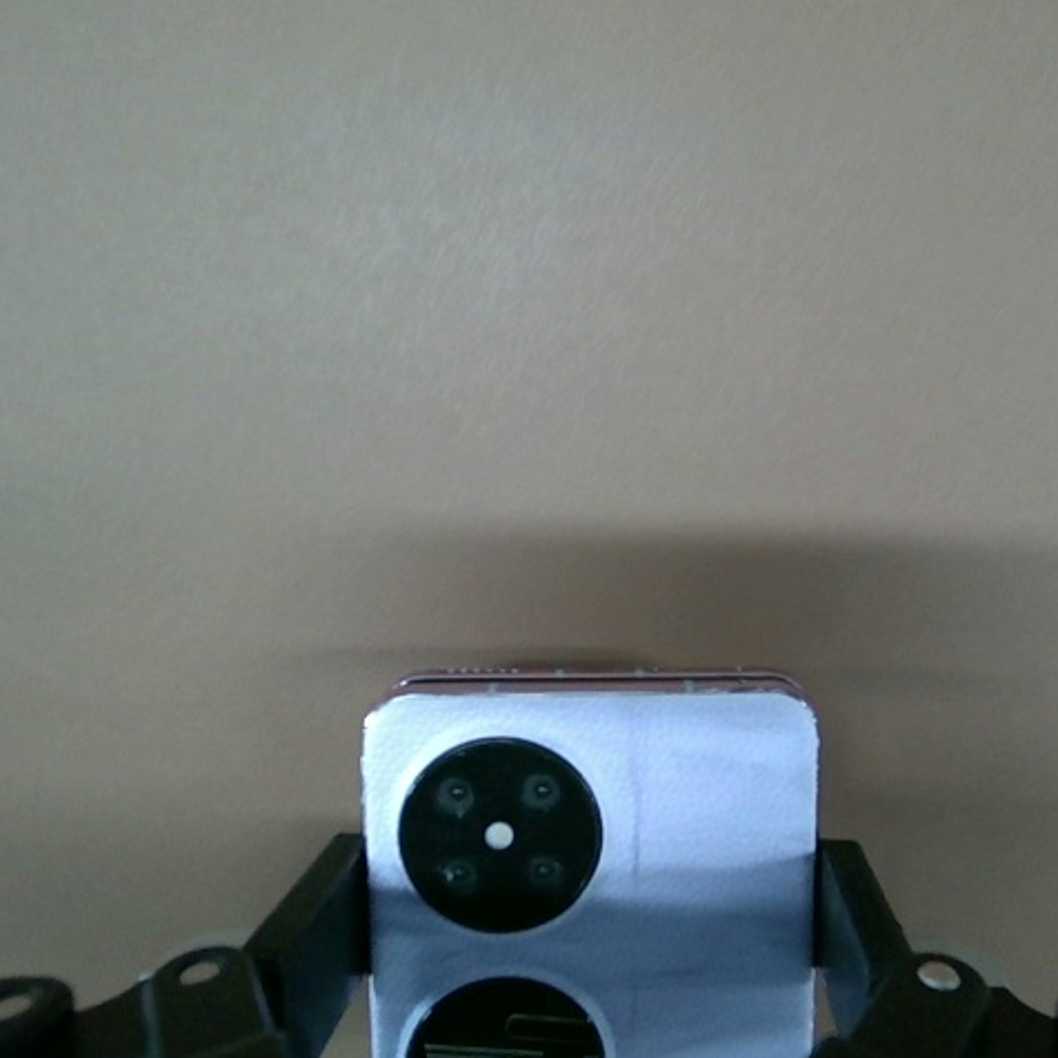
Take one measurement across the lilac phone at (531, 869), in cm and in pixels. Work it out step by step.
True span ≈ 7.1 cm
Endpoints: (370, 869), (812, 869)
Apparent span = 812 − 370 = 442 px
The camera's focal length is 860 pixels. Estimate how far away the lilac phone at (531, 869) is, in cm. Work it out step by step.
Depth = focal length × true span / apparent span = 860 × 7.1 / 442 = 13.8 cm
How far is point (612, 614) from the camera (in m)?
0.182
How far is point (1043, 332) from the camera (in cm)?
17.5
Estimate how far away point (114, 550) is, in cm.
17.8
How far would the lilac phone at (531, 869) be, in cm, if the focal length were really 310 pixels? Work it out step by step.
Depth = focal length × true span / apparent span = 310 × 7.1 / 442 = 5.0 cm
